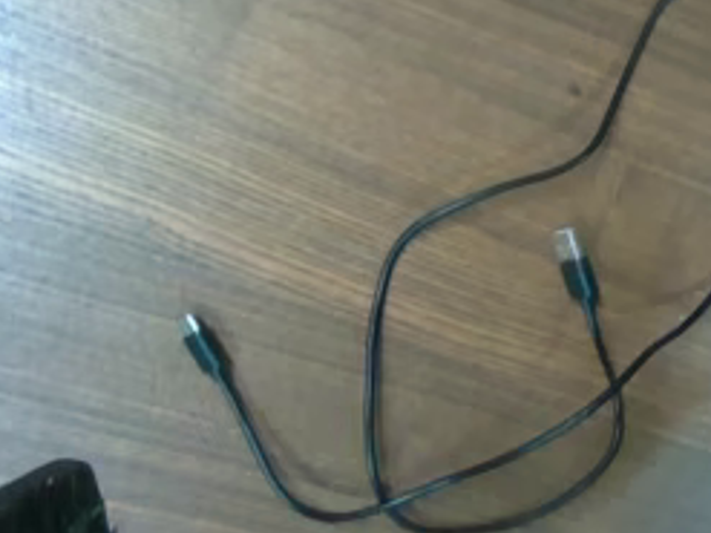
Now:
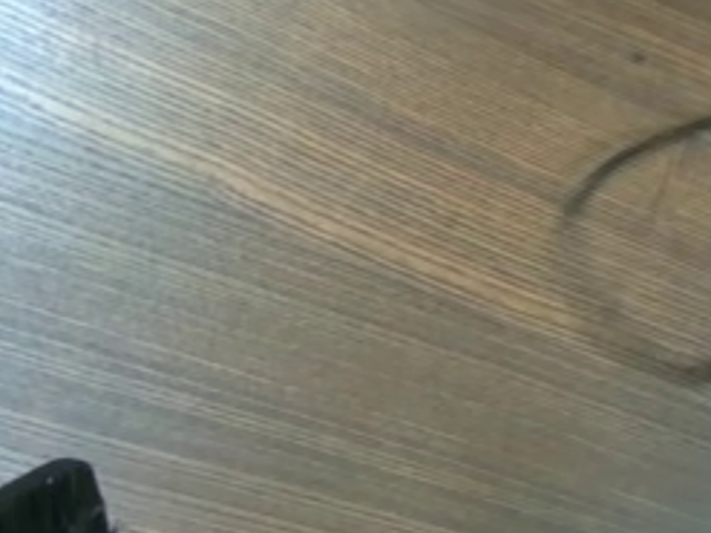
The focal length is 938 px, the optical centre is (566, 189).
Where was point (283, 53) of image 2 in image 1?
[219, 94]
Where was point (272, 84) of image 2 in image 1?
[208, 126]
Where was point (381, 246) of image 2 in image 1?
[322, 284]
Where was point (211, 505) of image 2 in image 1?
out of view
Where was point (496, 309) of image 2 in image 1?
[440, 343]
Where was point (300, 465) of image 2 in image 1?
[244, 507]
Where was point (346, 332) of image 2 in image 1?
[289, 372]
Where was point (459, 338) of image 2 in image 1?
[403, 373]
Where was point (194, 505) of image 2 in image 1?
out of view
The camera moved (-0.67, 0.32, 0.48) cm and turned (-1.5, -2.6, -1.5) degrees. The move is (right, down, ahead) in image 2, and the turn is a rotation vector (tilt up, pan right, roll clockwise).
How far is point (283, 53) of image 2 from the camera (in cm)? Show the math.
Match in image 1: (219, 94)
Lens distortion: small
Without the rotation = (219, 94) rotated by (1.5, 2.6, 1.5) degrees = (269, 62)
Shift in x = 269 - 283 = -14 px
Pixels from centre = 269 - 566 = -297 px
Depth = (focal length · move right - pixels from centre · move ahead) / shift = (938 · (-0.67) - (-297) · 0.48) / (-14) = (-628.46 - (-142.56)) / (-14) = -485.9 / (-14) = 34.7 cm
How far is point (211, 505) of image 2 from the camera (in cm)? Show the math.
Match in image 1: out of view, so can't triangulate
Estimated depth ≈ 34.4 cm
